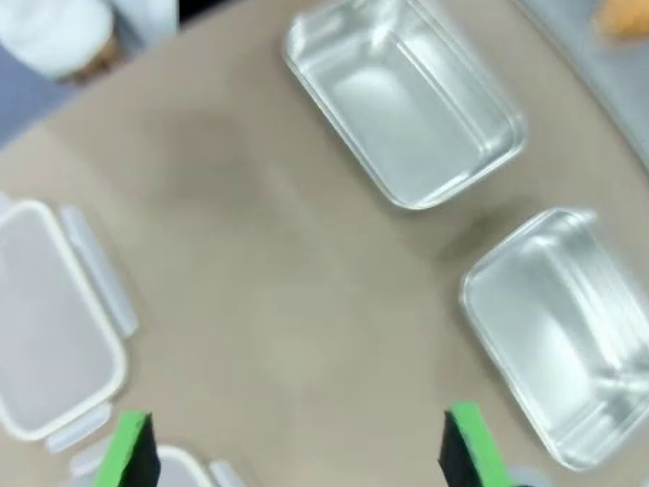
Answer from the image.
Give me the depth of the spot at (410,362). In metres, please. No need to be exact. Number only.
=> 0.39
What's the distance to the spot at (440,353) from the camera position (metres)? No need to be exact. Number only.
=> 0.40
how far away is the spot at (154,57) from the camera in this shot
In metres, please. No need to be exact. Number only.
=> 0.43
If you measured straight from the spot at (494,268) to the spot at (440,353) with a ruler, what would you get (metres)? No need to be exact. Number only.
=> 0.08
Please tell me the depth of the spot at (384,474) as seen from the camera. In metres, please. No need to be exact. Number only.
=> 0.38
